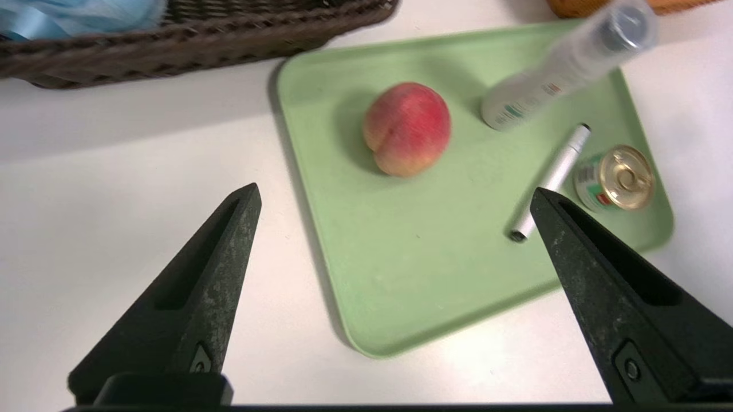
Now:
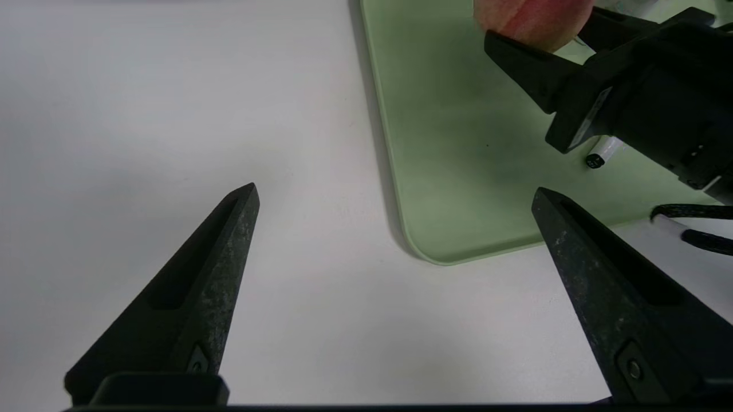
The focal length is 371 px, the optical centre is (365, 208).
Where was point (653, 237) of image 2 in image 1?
hidden
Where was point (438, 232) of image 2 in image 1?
[374, 323]
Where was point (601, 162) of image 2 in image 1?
[524, 238]
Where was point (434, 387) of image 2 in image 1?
out of view
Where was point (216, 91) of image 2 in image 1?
[151, 215]
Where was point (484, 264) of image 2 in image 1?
[421, 347]
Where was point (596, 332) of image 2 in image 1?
on the gripper
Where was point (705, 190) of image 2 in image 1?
hidden
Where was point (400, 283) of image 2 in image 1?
[340, 377]
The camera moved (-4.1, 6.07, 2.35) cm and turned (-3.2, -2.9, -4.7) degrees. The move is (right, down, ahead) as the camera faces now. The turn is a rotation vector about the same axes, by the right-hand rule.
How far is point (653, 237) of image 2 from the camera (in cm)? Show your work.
Match in image 1: hidden, so can't triangulate
Depth by eye ≈ 33.3 cm
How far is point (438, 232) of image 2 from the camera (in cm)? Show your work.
Match in image 1: (374, 323)
Lens distortion: small
With the camera's turn undone = (374, 323) rotated by (3.2, 2.9, 4.7) degrees = (384, 302)
Parallax in y = 302 - 232 = 70 px
Pixels from centre = 302 - 208 = 94 px
Depth = (focal length * move down - pixels from centre * move ahead) / parallax = (371 * 6.07 - 94 * 2.35) / 70 = (2251.97 - 220.9) / 70 = 2031.07 / 70 = 29.0 cm
